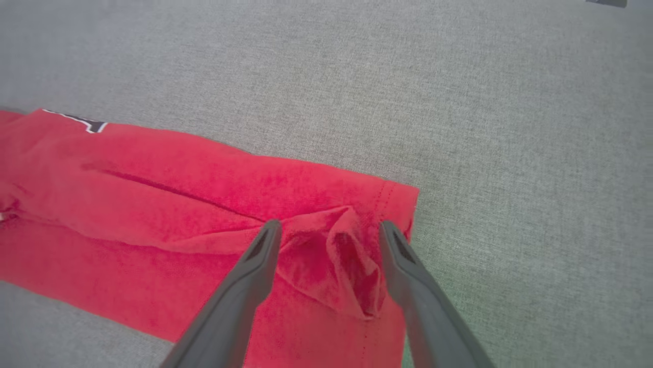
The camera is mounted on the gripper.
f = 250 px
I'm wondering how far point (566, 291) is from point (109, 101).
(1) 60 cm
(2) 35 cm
2
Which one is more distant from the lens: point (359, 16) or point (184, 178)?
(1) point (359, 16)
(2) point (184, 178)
1
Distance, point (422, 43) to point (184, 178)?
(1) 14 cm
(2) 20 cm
2
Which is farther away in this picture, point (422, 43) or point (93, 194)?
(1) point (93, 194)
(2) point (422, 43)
2
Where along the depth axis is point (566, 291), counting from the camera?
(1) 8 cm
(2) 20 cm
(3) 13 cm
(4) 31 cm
3
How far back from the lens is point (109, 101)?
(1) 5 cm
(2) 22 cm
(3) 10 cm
2
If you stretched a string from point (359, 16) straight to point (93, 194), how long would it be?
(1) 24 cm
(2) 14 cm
1
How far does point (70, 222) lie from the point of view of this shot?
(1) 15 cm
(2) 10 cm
1
